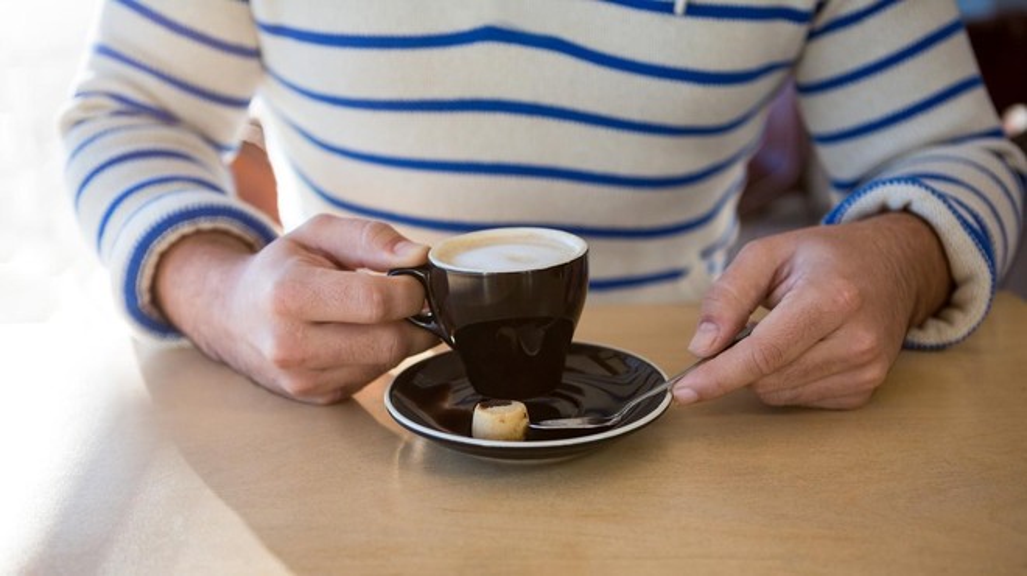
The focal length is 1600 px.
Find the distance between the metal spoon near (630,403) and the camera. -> I'd say 78.2 centimeters.
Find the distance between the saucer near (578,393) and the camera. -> I'd say 81.3 centimeters.
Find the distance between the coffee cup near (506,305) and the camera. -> I'd say 77.0 centimeters.
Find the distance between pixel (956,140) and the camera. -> I'd say 103.5 centimeters.
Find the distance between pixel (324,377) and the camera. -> I'd say 83.3 centimeters.
